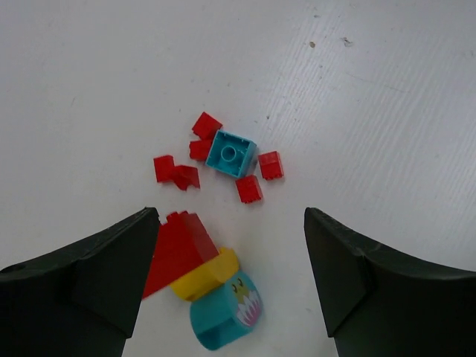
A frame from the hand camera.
distance from fingertips to the red lego at (248, 187) ... 8.8 cm
